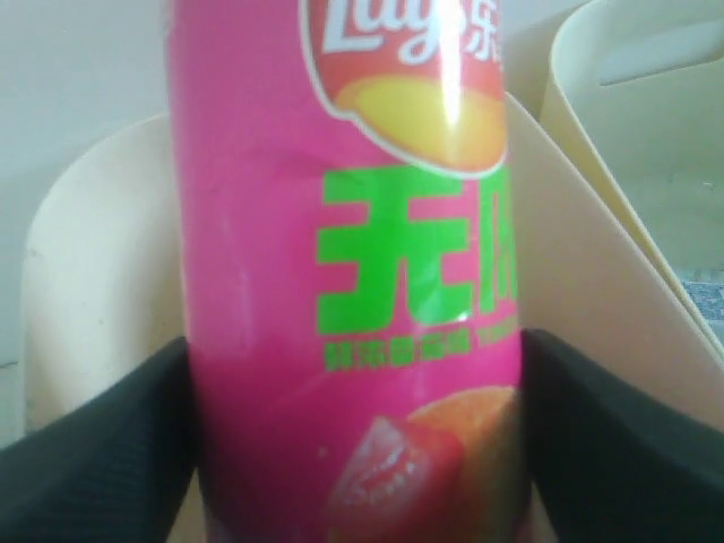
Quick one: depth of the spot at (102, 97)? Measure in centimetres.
Somewhere near 21.4 centimetres.
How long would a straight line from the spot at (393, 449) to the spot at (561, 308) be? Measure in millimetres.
Just about 132 millimetres.
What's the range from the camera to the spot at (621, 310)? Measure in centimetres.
I'd say 17.6 centimetres.
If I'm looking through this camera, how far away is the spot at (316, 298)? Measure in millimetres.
Roughly 84 millimetres from the viewpoint.
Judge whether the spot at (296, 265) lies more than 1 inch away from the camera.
yep
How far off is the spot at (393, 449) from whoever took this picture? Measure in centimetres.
That's 8.5 centimetres.
